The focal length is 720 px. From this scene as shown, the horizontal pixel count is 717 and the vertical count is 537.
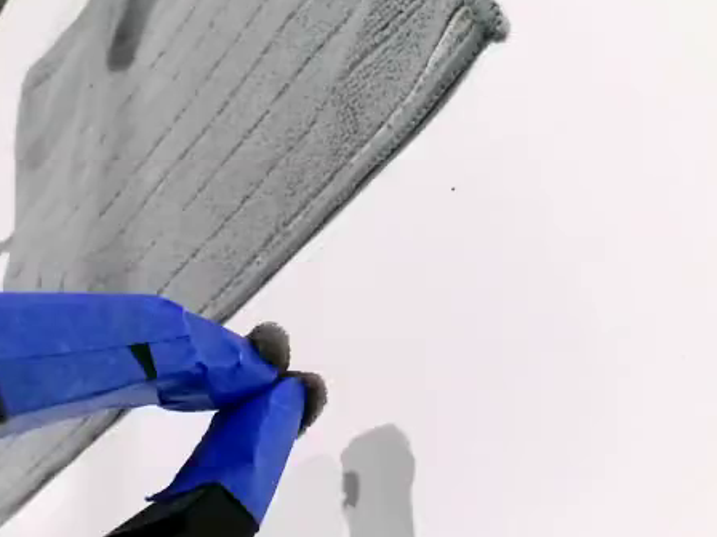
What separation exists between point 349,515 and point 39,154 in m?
0.408

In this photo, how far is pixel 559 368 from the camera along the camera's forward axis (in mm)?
146

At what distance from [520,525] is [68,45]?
509 millimetres

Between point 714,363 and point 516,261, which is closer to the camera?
point 714,363

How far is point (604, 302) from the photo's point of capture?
14.4 cm

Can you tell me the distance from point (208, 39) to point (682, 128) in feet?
0.800

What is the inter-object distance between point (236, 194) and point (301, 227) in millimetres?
49

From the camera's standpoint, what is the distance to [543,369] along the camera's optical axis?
5.84 inches

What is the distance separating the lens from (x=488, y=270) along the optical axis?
168mm

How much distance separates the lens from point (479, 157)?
18.3 cm

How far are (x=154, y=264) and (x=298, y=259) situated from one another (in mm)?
96

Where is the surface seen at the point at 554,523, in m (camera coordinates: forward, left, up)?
(0.135, -0.037, -0.048)

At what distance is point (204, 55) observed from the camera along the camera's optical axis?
1.096 ft

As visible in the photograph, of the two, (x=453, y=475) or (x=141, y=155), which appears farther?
(x=141, y=155)

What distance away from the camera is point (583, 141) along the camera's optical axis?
162 mm

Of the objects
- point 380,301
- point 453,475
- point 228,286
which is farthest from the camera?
point 228,286

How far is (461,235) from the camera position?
17.8 cm

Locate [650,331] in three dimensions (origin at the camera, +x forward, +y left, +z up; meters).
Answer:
(0.135, -0.055, -0.012)

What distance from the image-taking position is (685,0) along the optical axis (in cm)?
15.6

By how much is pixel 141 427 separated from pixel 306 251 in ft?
0.310

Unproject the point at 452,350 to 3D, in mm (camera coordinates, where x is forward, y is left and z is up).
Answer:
(167, -22, -19)

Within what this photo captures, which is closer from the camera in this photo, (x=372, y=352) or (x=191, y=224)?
(x=372, y=352)

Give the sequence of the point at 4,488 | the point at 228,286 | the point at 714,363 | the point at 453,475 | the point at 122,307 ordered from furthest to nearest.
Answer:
the point at 4,488 > the point at 228,286 > the point at 453,475 > the point at 714,363 > the point at 122,307
